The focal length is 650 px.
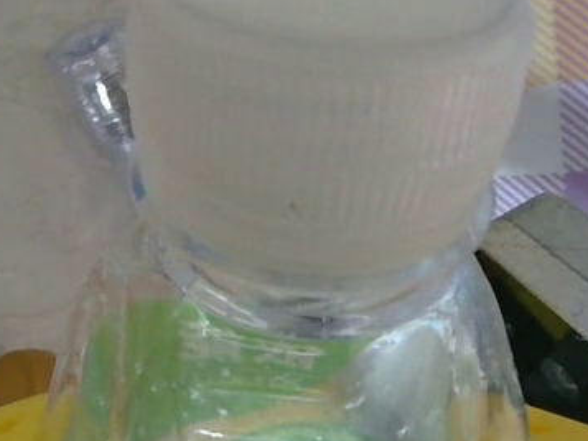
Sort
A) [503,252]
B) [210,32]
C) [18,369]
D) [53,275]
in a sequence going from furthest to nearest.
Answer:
1. [53,275]
2. [18,369]
3. [503,252]
4. [210,32]

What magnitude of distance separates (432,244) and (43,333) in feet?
1.057

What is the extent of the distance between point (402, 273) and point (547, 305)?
0.052 metres

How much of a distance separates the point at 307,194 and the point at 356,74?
0.57 inches

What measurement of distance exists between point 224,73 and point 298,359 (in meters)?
0.035

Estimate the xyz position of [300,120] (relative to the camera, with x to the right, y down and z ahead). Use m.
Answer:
(0.001, -0.011, 0.070)

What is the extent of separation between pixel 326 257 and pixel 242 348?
0.048ft

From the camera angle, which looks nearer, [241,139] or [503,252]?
[241,139]

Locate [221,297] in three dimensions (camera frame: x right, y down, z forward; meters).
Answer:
(-0.009, 0.009, 0.081)

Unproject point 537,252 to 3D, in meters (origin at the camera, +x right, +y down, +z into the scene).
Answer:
(0.047, 0.006, 0.129)

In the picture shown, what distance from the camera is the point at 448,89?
0.239 feet

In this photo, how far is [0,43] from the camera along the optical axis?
1.081 ft

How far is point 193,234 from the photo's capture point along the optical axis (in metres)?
0.080

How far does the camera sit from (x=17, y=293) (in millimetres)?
340

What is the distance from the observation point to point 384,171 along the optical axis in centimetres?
7.3

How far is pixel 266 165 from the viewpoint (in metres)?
0.072

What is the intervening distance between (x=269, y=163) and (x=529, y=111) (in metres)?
0.626

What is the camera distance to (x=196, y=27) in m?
0.071

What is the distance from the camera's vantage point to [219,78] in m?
0.070

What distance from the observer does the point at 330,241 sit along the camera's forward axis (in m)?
0.077

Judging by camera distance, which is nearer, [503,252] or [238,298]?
[238,298]

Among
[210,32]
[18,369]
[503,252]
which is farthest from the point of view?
[18,369]
